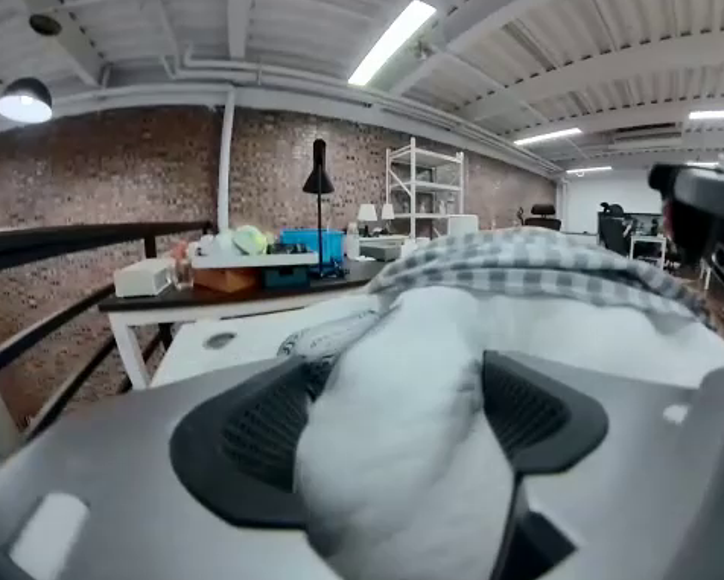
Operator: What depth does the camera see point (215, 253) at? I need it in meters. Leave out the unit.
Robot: 0.626
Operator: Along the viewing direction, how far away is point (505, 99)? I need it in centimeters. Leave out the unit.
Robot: 217.1
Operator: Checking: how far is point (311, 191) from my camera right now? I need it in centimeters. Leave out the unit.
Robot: 85.5
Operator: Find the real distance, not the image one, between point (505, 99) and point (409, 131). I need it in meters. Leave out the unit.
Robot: 1.536
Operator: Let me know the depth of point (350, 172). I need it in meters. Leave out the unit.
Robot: 2.799
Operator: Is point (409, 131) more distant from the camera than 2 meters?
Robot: Yes
